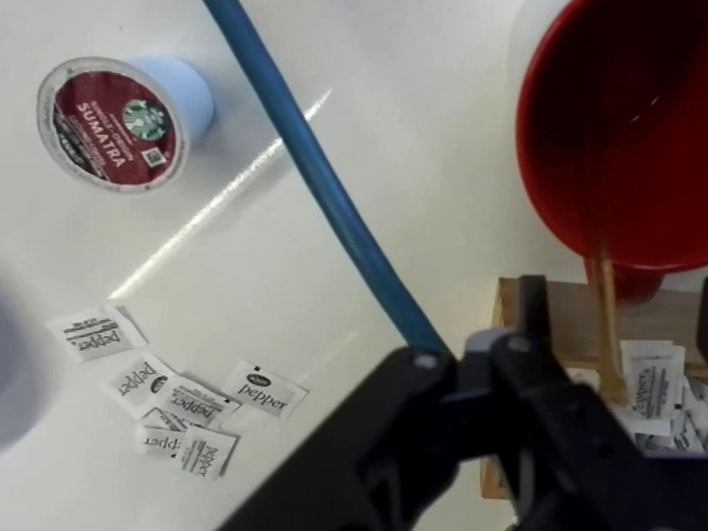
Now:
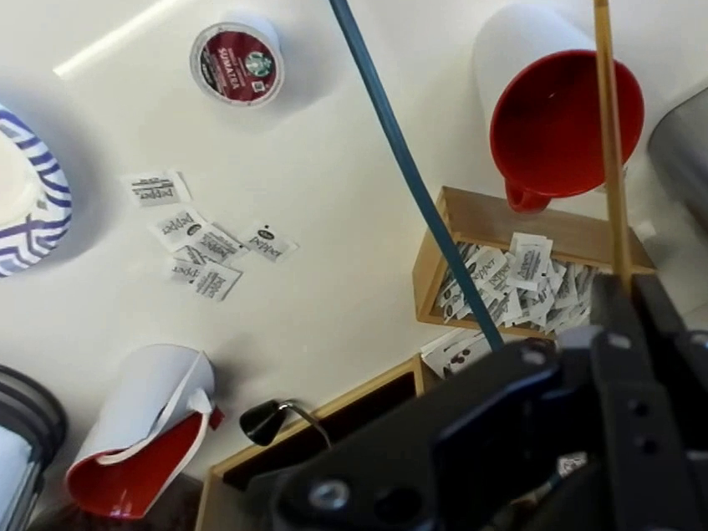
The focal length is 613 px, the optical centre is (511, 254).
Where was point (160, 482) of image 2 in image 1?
out of view
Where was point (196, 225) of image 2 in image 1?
[161, 377]
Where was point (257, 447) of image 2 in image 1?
out of view
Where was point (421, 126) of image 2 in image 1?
[449, 192]
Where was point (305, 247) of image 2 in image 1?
[317, 391]
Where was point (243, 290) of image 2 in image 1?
[245, 460]
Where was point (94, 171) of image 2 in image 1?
[14, 323]
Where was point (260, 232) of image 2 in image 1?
[250, 377]
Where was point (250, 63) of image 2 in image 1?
[131, 120]
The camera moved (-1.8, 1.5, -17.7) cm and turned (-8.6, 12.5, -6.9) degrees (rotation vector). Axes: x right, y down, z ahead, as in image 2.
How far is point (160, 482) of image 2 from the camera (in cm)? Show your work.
Same point in image 1: out of view, so can't triangulate
Estimated depth ~ 49.3 cm
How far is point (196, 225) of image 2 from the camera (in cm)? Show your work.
Same point in image 1: (161, 377)
Lens distortion: small
Without the rotation = (161, 377) rotated by (8.6, -12.5, 6.9) degrees = (-47, 238)
Shift in x = -47 - 196 = -243 px
Pixels from centre = -47 - 511 = -558 px
Depth = (focal length * move right - pixels from centre * move ahead) / shift = (613 * (-1.8) - (-558) * (-17.7)) / (-243) = (-1103.4 - 9876.6) / (-243) = -10980 / (-243) = 45.2 cm
